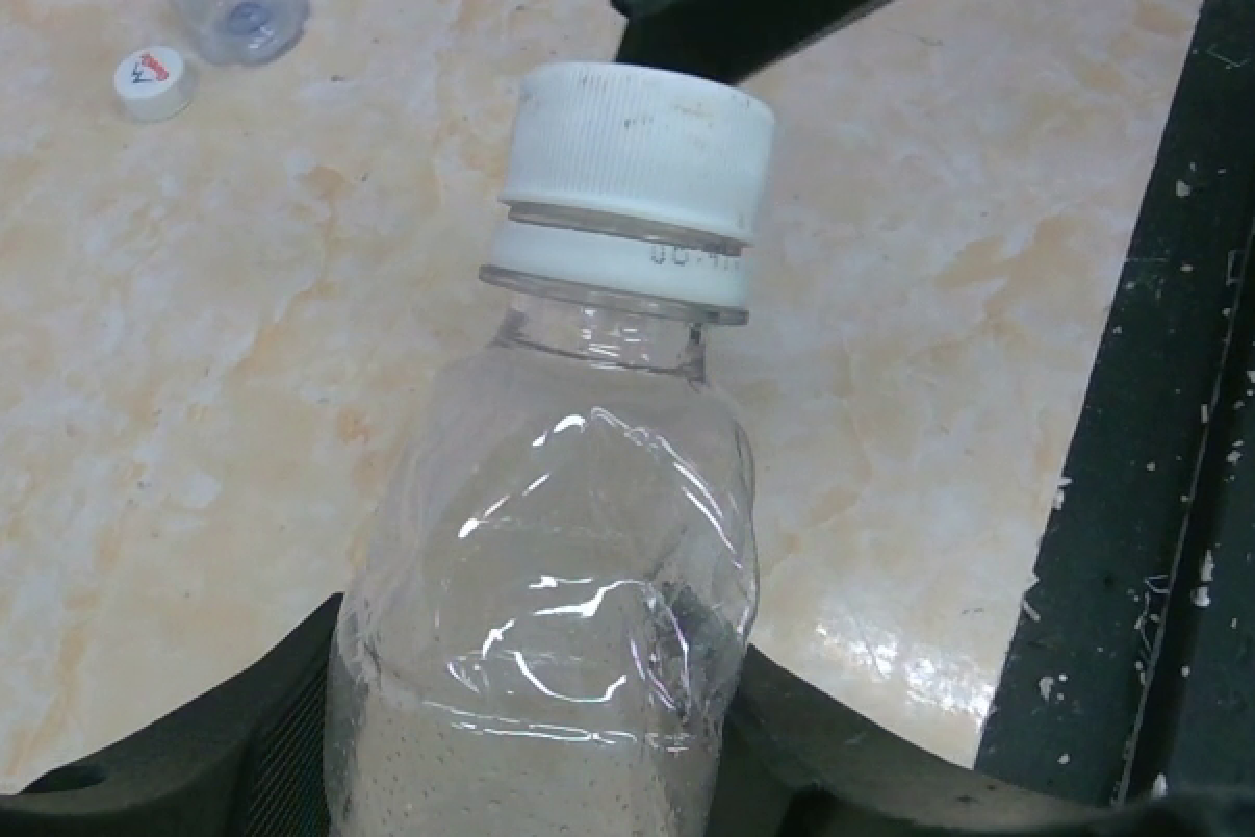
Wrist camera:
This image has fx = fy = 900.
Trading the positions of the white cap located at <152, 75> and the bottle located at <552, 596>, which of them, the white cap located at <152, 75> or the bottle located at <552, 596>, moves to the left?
the bottle
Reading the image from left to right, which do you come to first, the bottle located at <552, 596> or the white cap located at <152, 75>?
the white cap
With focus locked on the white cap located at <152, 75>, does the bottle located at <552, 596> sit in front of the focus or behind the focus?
in front of the focus
